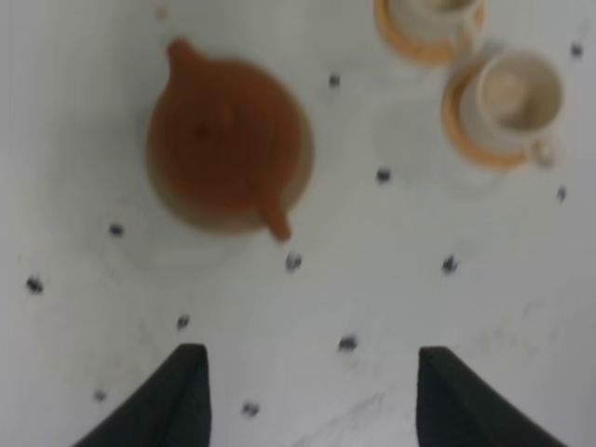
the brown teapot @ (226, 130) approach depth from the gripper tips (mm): 193
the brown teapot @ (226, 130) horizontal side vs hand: left
